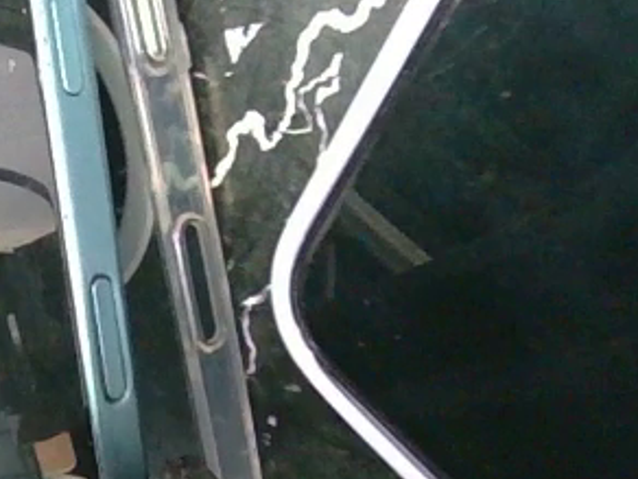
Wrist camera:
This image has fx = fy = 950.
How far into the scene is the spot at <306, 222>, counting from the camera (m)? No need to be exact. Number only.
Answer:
0.12
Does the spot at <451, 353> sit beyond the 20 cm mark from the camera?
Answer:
no
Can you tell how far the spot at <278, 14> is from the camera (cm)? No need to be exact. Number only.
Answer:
13
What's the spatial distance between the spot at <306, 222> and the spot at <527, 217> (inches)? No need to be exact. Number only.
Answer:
1
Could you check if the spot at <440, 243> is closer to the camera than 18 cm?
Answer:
yes
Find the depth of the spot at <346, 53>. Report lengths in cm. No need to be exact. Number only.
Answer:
12
